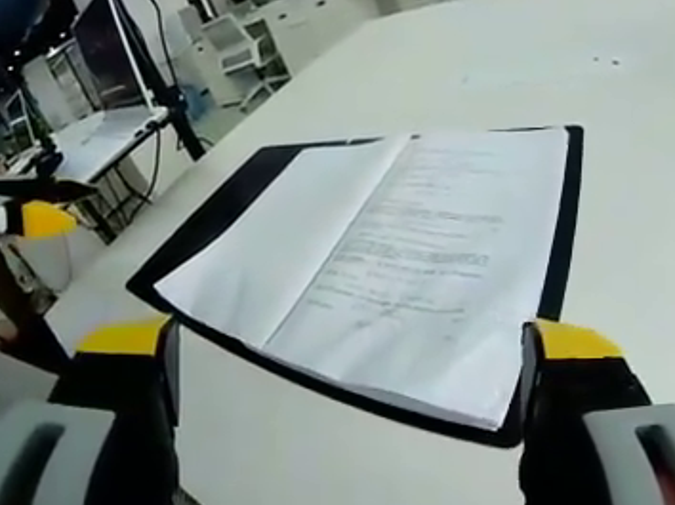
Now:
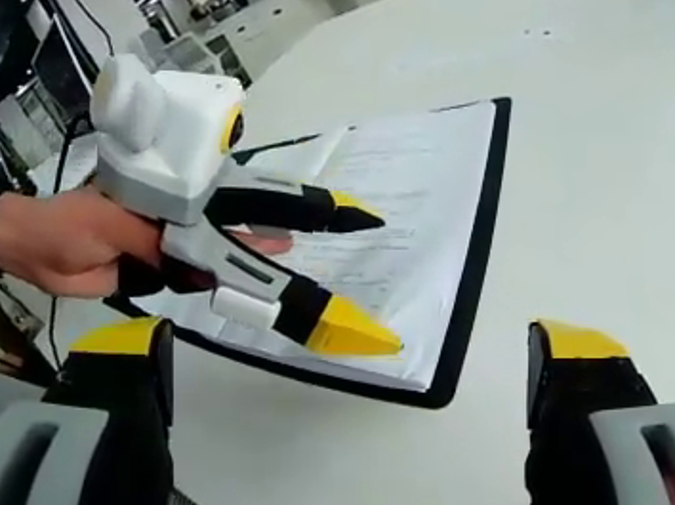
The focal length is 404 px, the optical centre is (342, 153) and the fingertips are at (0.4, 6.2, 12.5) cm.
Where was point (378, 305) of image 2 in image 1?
[451, 336]
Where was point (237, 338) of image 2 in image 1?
[287, 353]
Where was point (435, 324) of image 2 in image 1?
[511, 362]
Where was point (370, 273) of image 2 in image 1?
[441, 300]
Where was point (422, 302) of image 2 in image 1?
[498, 337]
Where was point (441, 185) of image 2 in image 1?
[515, 212]
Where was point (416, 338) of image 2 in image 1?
[493, 375]
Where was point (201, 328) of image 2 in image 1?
[243, 336]
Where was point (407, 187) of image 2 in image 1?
[478, 210]
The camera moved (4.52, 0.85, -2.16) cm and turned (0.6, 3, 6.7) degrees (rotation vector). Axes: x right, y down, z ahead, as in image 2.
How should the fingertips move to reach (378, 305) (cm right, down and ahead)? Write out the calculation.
Match in image 1: (451, 336)
Lens distortion: too large to triangulate
Depth: about 25.3 cm
Right of the camera: about 2.4 cm
Down from the camera: about 10.0 cm
From the fingertips = (right, down, depth) - fingertips = (2.4, 10.0, 25.3) - (0.4, 6.2, 12.5) = (2.0, 3.8, 12.8) cm
Between the fingers? no
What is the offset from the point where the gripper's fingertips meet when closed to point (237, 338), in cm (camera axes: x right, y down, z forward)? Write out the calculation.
Match in image 1: (287, 353)
Lens distortion: too large to triangulate
Depth: about 29.0 cm
Right of the camera: about -8.4 cm
Down from the camera: about 14.7 cm
From the fingertips = (right, down, depth) - fingertips = (-8.4, 14.7, 29.0) - (0.4, 6.2, 12.5) = (-8.8, 8.5, 16.5) cm
Between the fingers? no
